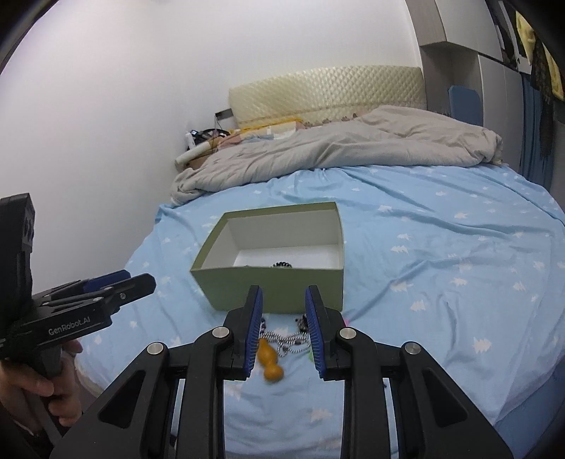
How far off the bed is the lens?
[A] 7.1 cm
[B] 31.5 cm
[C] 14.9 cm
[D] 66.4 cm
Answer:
[B]
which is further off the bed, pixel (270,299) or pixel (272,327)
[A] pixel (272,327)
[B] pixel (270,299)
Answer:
[B]
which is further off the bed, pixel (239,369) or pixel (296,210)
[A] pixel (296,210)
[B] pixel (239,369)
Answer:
[B]
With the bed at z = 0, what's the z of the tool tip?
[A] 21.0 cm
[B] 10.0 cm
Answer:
[A]
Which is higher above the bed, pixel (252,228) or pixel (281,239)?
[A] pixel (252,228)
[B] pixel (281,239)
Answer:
[A]
